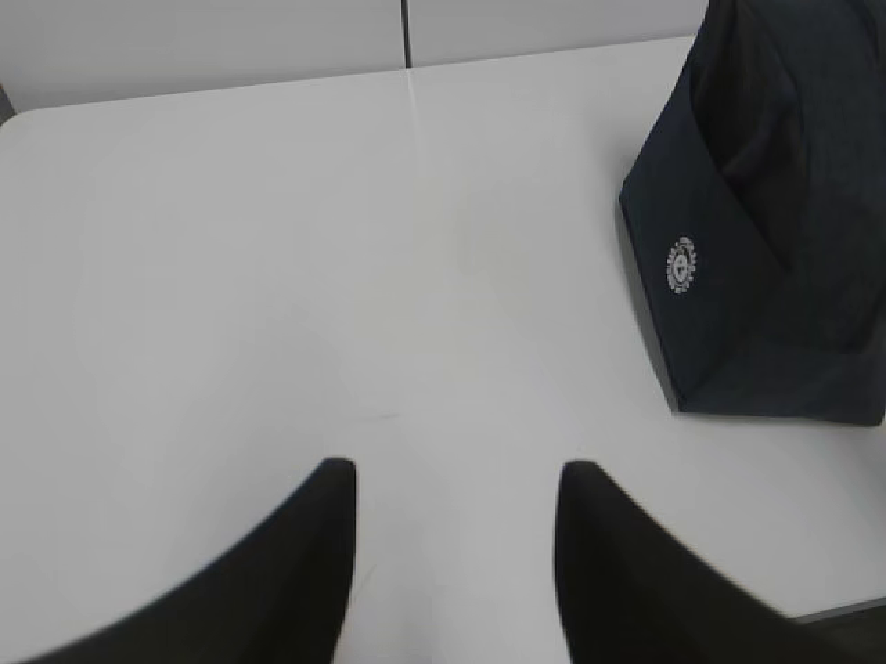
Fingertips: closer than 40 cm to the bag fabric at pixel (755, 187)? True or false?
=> True.
